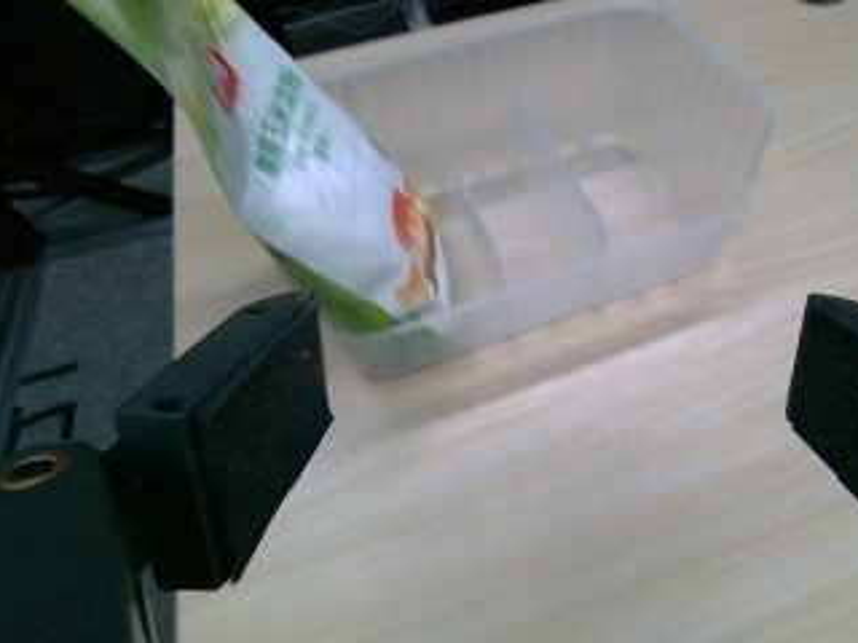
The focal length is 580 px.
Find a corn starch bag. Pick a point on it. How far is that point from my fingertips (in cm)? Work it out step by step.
Where the fingertips would meet: pixel (570, 355), depth ≈ 11.2 cm
Corn starch bag: pixel (331, 207), depth ≈ 23.0 cm
Ahead = object depth - fingertip depth = 23.0 - 11.2 = 11.8 cm
Right of the fingertips ≈ -8.3 cm
Down from the fingertips ≈ -5.1 cm
Total distance = sqrt(ahead^2 + right^2 + down^2) = sqrt(11.8^2 + (-8.3)^2 + (-5.1)^2) = 15.3 cm
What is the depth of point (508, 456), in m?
0.272
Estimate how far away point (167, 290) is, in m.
1.152
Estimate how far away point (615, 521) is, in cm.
25.2
